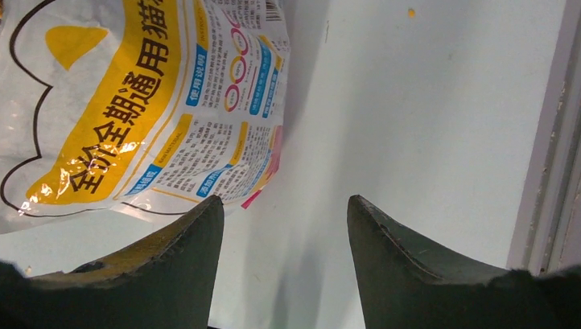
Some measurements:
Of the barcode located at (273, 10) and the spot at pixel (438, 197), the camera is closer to the barcode located at (273, 10).
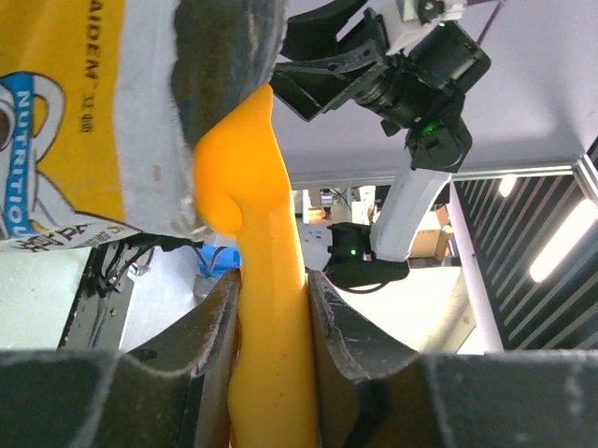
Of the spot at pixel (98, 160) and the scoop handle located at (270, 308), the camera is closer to the scoop handle located at (270, 308).
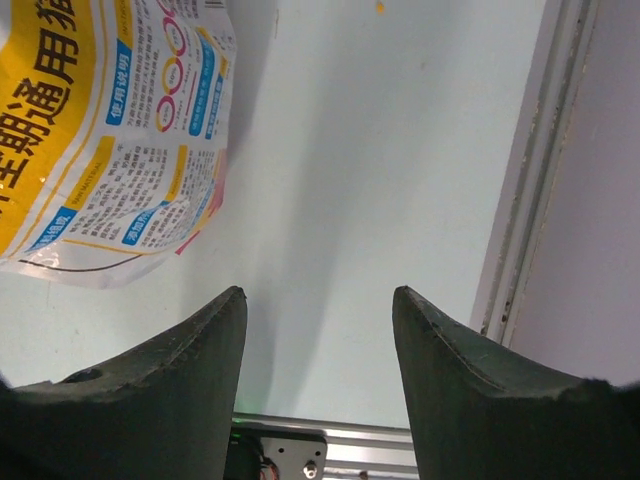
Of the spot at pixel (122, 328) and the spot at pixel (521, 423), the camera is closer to the spot at pixel (521, 423).
